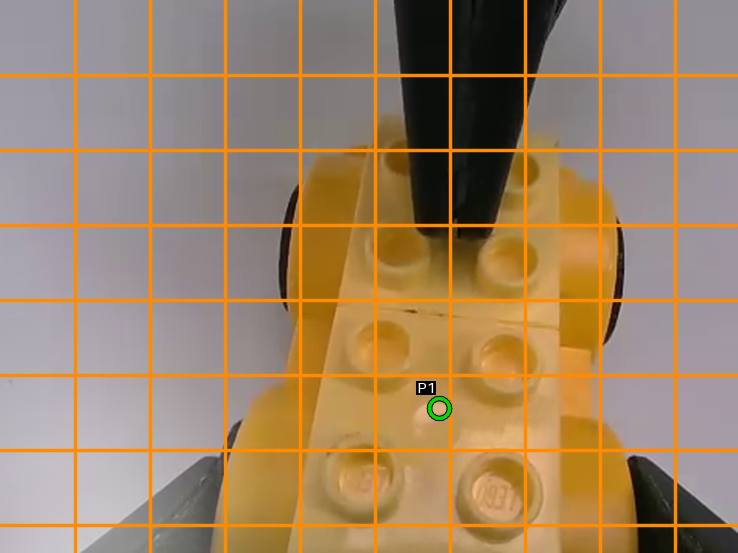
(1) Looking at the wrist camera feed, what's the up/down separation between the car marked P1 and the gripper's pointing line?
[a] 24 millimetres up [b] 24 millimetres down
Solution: [a] 24 millimetres up
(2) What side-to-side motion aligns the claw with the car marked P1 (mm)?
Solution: 3 millimetres right
